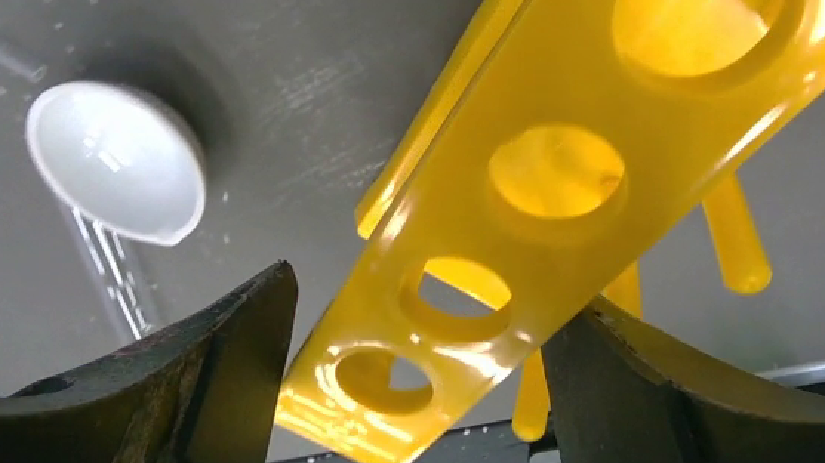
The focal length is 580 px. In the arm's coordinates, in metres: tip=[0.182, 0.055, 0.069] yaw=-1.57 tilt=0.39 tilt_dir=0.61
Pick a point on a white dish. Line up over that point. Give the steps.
White dish: pixel (111, 148)
Spot straight below the gripper: (414, 275)
Offset right in the picture ≈ -0.122 m
Offset up in the picture ≈ 0.000 m
Picture right, in the arm's axes = (cos(yaw), sin(yaw)) = (cos(-1.57), sin(-1.57)) = (0.001, -1.000)
Picture up, in the arm's axes = (-sin(yaw), cos(yaw)) = (1.000, 0.001)
Move = offset right × picture right + offset up × picture up = -0.122 × (0.001, -1.000) + 0.000 × (1.000, 0.001) = (0.000, 0.122) m
New position = tip + move = (0.182, 0.055) + (0.000, 0.122) = (0.182, 0.177) m
Length of the move = √(0.000² + 0.122²) = 0.122 m
Lined up before the move (within 0.02 m)? 0.122 ≥ 0.02, so no
